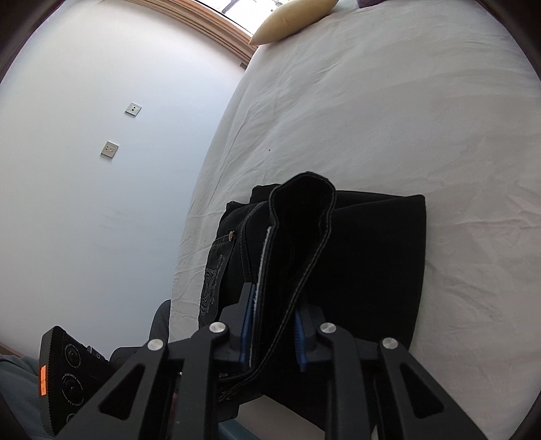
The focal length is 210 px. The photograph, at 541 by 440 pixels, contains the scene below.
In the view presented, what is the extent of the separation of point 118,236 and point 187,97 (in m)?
1.105

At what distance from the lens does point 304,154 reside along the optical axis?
0.257m

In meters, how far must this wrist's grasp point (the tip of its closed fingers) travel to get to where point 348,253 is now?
0.066

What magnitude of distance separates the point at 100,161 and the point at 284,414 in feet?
4.372

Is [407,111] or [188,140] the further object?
[188,140]

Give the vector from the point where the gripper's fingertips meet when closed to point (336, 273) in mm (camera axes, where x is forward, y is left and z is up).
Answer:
(23, -50, 7)

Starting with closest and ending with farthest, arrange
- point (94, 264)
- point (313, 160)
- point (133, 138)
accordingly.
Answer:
1. point (313, 160)
2. point (94, 264)
3. point (133, 138)

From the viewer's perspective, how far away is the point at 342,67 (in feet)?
0.853

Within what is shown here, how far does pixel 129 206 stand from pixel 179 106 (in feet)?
2.615

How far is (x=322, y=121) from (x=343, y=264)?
0.209m

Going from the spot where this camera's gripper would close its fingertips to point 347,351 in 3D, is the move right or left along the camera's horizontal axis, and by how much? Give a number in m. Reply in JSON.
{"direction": "right", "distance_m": 0.027}

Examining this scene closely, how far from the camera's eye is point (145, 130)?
102.2 centimetres

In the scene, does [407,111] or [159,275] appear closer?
[407,111]

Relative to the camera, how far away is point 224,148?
0.456 m

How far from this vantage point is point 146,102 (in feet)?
3.284

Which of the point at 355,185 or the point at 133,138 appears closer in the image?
the point at 355,185

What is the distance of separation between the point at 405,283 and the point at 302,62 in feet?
1.632

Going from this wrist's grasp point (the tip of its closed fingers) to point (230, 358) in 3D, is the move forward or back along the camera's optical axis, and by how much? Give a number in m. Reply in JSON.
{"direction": "back", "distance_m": 0.062}

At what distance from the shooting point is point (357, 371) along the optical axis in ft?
0.178

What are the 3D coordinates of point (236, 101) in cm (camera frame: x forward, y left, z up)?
(54.8, 10.6, 41.8)

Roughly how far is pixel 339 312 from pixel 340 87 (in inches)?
12.21

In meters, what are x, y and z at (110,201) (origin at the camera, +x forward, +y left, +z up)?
(0.889, 0.886, 0.187)

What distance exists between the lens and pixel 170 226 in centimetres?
115.8

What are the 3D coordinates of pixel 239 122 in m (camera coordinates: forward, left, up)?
(0.450, 0.074, 0.275)

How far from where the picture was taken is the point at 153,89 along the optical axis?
1023mm

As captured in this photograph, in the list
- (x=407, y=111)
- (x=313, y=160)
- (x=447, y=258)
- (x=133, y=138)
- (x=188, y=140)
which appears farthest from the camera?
(x=188, y=140)

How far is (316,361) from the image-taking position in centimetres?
6.6
